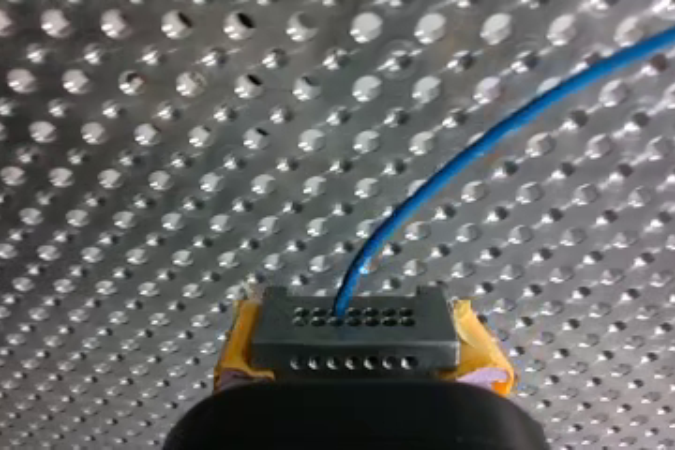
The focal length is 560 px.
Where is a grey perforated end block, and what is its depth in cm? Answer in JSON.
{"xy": [392, 338], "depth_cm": 11.2}
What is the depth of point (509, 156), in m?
0.20
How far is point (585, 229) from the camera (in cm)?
21.9
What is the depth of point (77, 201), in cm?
23.0
